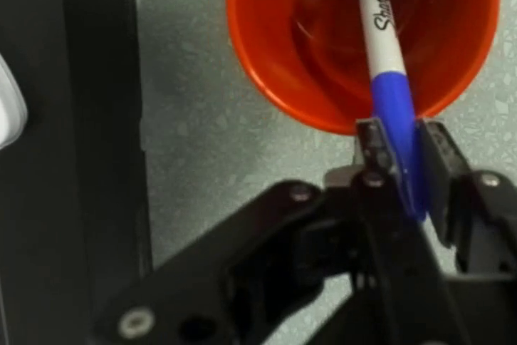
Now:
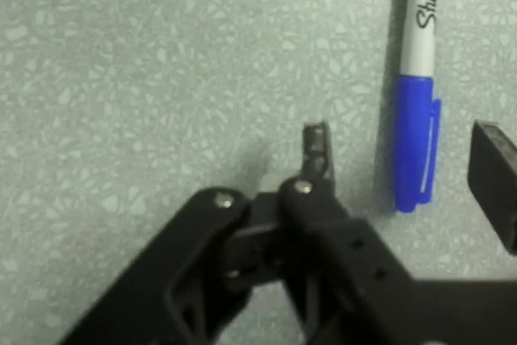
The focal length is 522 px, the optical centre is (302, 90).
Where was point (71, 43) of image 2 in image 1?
hidden
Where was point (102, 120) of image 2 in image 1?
hidden
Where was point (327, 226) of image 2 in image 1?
on the gripper
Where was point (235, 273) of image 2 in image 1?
on the gripper
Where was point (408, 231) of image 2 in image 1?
out of view
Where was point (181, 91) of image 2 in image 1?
hidden
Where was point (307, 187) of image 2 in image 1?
on the gripper
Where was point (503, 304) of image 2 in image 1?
on the gripper
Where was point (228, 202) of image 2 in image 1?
on the gripper
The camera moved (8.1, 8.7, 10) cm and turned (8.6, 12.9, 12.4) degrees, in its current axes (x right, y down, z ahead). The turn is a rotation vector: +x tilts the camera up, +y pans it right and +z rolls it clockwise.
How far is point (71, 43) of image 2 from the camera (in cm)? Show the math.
Same point in image 1: hidden, so can't triangulate
Estimated depth ≈ 17.0 cm
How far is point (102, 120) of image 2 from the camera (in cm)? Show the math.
Same point in image 1: hidden, so can't triangulate
Estimated depth ≈ 17.4 cm
